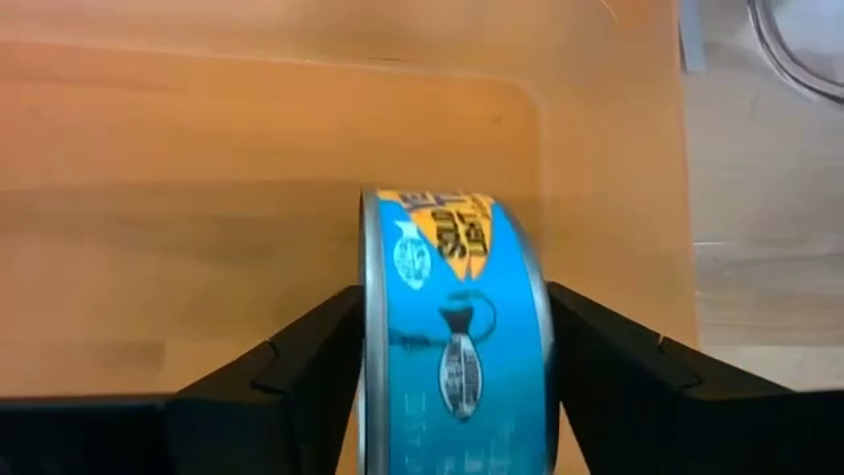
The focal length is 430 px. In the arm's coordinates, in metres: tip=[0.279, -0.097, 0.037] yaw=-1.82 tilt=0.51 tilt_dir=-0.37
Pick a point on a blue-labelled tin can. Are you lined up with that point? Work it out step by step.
Blue-labelled tin can: pixel (455, 335)
Going straight down, the gripper lands at: (461, 306)
Offset right in the image ≈ -0.005 m
Offset up in the image ≈ -0.004 m
Image right, in the arm's axes = (cos(yaw), sin(yaw)) = (cos(-1.82), sin(-1.82)) = (-0.247, -0.969)
Image up, in the arm's axes = (-sin(yaw), cos(yaw)) = (0.969, -0.247)
Move = offset right · image right + offset up · image up = -0.005 · (-0.247, -0.969) + (-0.004) · (0.969, -0.247) = (-0.003, 0.006) m
Target = tip + move = (0.279, -0.097) + (-0.003, 0.006) = (0.276, -0.091) m
Length of the move = √((-0.003)² + 0.006²) = 0.007 m
Lined up (within 0.02 m)? 0.007 < 0.02, so yes
